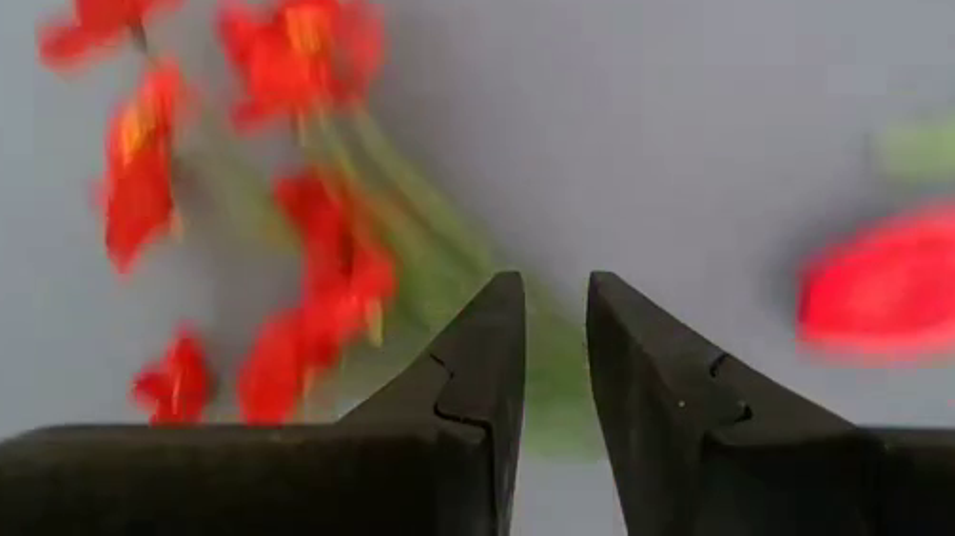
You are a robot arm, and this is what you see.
Q: If I wanted my jaws lined up with the red tulip at <902, 289>, how far would I slide sideways? Give it in centimeters. Roughly is fine. Answer in a sentence.
A: With respect to the gripper tips, the lateral displacement of the red tulip at <902, 289> is 9 centimeters to the right.
Q: how far ahead of the gripper tips is the red tulip at <902, 289> along its axis
Give it in centimeters. Roughly is fine. Answer in a sentence.
A: The fingertips would draw level with the red tulip at <902, 289> after a forward move of 3 centimeters.
